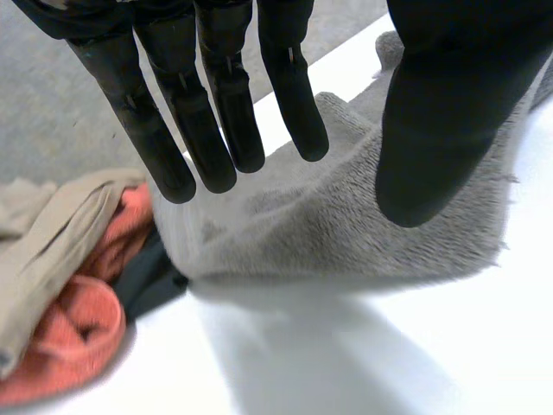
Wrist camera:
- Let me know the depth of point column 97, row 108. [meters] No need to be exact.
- 0.61 meters
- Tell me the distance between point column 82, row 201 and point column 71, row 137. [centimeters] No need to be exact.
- 35 centimeters
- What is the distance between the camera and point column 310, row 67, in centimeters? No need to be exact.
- 78 centimeters
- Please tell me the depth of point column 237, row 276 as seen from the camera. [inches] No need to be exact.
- 11 inches
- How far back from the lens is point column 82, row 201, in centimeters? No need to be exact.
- 33 centimeters
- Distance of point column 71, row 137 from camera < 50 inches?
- yes
